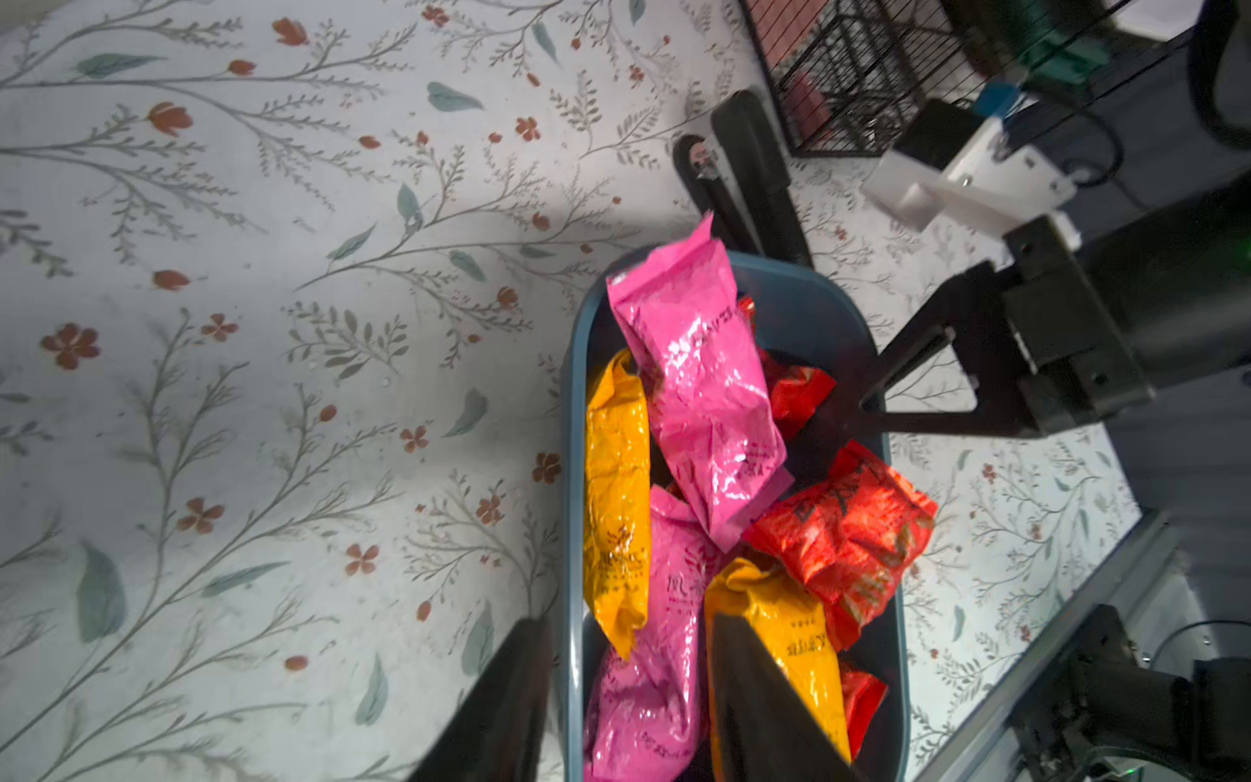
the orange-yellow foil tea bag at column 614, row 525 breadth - 2.4 cm.
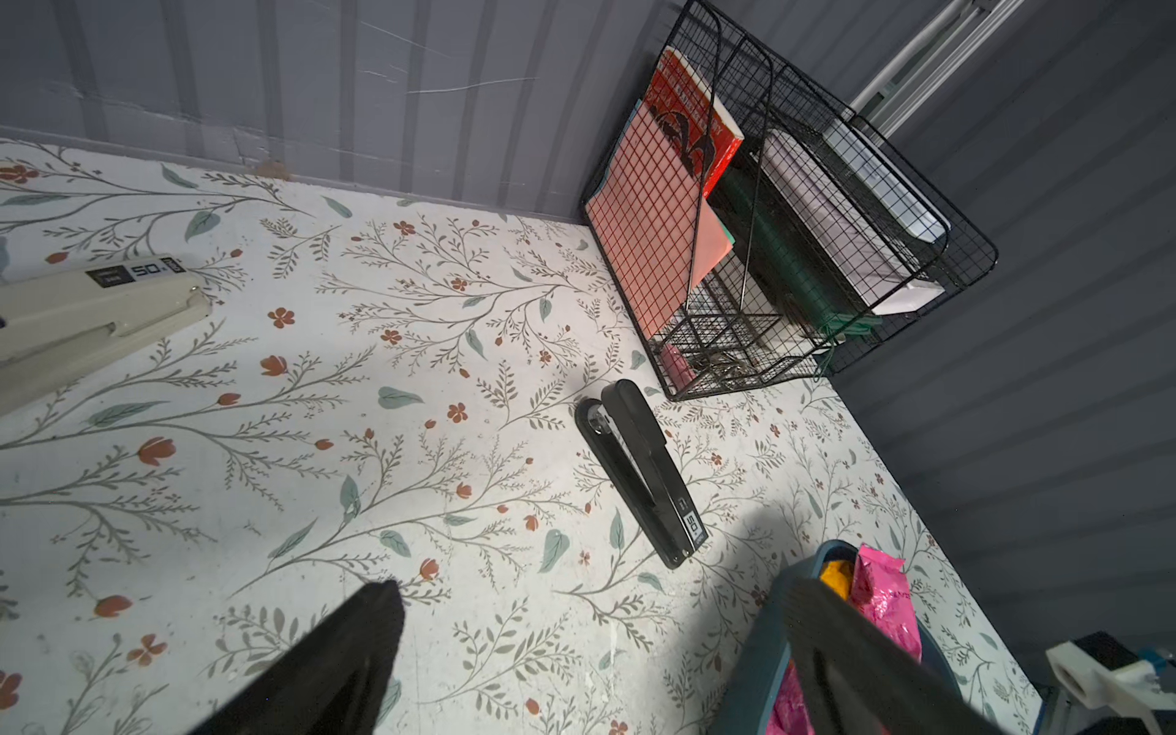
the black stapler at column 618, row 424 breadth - 5.6 cm.
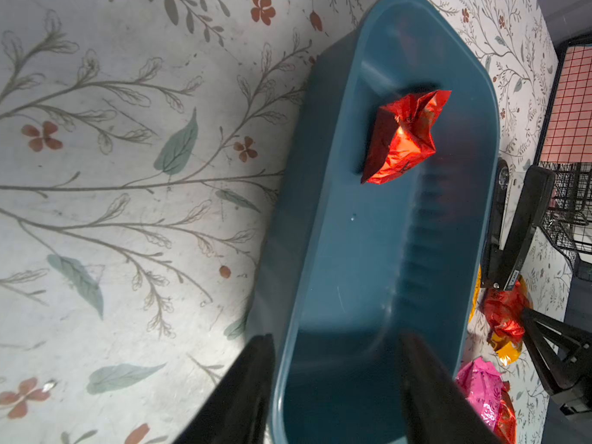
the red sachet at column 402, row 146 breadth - 4.8 cm.
